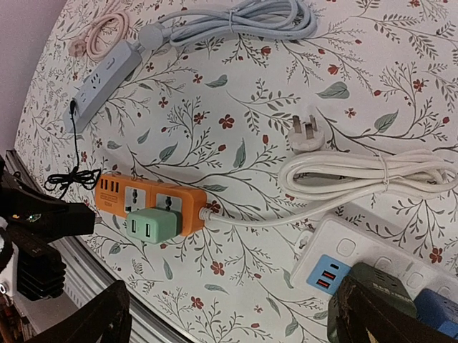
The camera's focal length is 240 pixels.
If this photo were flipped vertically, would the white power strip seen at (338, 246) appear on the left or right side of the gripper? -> right
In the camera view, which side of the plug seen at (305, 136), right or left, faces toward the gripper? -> left
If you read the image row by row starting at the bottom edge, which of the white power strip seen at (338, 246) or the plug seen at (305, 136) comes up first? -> the white power strip
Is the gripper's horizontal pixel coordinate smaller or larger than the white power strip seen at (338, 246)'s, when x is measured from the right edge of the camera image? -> larger
